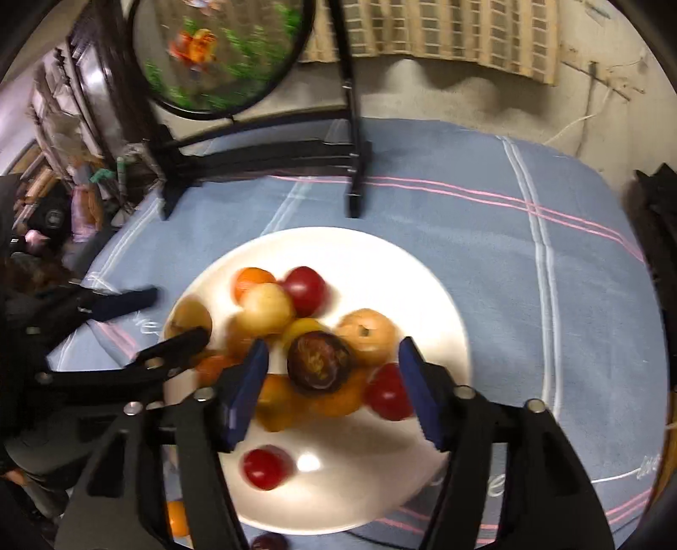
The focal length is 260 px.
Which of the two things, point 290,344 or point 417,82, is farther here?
point 417,82

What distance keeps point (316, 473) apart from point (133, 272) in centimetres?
37.0

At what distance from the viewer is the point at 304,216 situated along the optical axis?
313mm

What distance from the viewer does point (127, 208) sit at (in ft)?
4.478

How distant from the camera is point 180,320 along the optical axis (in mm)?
202

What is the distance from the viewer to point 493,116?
648mm

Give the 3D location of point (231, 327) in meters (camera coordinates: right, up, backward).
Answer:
(-0.082, -0.041, -0.193)

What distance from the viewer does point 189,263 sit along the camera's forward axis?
295 mm

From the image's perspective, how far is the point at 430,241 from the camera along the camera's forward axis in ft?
0.810

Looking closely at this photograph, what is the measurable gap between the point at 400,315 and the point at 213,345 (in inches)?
6.56

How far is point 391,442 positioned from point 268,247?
202 millimetres

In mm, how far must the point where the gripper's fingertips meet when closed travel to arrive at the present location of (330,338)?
28

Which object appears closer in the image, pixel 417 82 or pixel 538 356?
pixel 538 356

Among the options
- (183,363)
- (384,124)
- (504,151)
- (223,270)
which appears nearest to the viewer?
(183,363)

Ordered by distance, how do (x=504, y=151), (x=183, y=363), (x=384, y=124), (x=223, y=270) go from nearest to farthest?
(x=183, y=363) < (x=223, y=270) < (x=504, y=151) < (x=384, y=124)

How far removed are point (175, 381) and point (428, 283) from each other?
9.17 inches

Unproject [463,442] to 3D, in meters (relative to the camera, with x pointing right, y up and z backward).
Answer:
(0.034, -0.044, -0.052)

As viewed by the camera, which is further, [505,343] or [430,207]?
[430,207]

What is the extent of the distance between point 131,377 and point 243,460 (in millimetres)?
102

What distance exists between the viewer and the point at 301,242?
0.245 m

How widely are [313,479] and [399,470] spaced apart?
0.202 feet

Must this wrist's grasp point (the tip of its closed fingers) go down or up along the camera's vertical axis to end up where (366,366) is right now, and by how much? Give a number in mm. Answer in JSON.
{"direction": "down", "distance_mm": 25}

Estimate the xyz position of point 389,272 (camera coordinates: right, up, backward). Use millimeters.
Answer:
(45, 4, -213)

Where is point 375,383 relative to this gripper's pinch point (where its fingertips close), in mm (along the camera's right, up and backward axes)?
(24, -31, -23)

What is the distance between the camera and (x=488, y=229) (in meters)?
0.235

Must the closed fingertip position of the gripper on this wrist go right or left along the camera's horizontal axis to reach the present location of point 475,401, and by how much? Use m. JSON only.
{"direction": "right", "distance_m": 0.044}

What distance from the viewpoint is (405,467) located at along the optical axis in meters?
0.128
